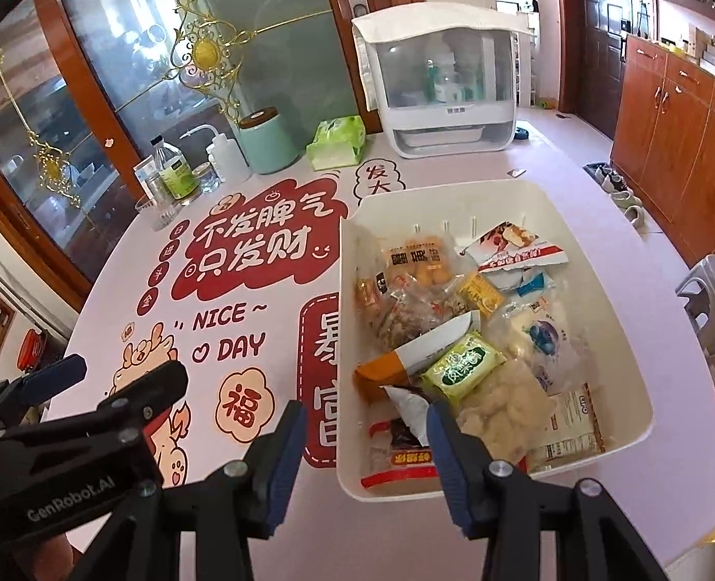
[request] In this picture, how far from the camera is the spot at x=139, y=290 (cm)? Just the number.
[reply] 52
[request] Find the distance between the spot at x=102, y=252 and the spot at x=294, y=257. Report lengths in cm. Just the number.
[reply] 153
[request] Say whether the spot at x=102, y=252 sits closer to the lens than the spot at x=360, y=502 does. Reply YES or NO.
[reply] NO
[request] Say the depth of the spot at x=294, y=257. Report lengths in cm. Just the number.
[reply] 46
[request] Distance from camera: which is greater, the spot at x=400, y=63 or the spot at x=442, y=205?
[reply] spot at x=400, y=63
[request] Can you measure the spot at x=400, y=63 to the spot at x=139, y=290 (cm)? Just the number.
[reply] 63
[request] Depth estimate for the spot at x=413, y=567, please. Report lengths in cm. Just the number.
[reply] 19
